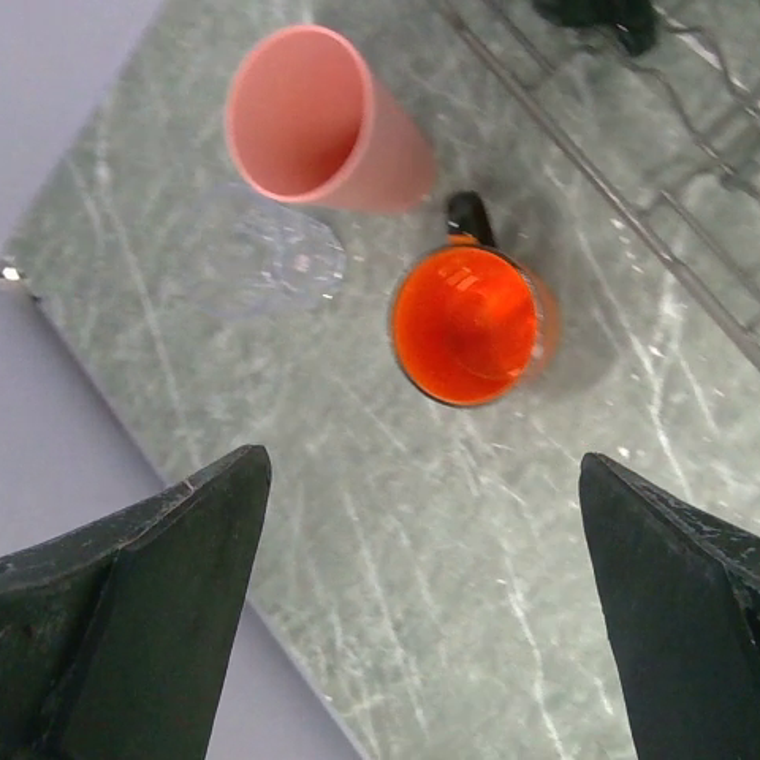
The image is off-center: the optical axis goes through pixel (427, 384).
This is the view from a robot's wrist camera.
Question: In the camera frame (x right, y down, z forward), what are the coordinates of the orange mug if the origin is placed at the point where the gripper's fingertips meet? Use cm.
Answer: (2.9, -6.4, 26.8)

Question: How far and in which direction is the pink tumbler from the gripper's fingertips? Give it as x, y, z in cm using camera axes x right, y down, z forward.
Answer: (-6.9, -17.6, 23.8)

